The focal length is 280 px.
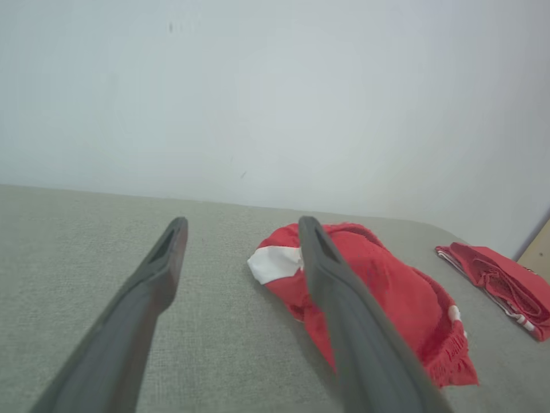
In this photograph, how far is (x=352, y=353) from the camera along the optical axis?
2.54 inches

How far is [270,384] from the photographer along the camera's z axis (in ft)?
0.659

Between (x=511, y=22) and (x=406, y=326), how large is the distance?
2.802 ft

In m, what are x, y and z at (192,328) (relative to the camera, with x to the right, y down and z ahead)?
(-0.067, 0.100, 0.216)

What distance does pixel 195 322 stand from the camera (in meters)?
0.222

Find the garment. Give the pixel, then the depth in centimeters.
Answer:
[399,286], 23.3 centimeters

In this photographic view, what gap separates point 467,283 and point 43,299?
554 millimetres

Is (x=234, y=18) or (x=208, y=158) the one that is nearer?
(x=234, y=18)

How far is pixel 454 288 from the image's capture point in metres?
0.428

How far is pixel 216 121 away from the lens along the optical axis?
1.795 ft

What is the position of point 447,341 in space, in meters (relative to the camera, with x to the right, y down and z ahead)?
(0.138, 0.108, 0.230)

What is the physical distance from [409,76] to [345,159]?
22.7 centimetres

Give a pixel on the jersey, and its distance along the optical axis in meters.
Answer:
(514, 281), 0.395 meters

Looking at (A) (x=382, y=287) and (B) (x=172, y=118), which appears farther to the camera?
(B) (x=172, y=118)

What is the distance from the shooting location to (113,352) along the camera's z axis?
0.055 meters

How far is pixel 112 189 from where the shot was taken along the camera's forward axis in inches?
20.46

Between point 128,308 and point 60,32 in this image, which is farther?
point 60,32

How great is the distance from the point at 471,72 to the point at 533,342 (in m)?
0.630

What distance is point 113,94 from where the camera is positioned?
458 mm
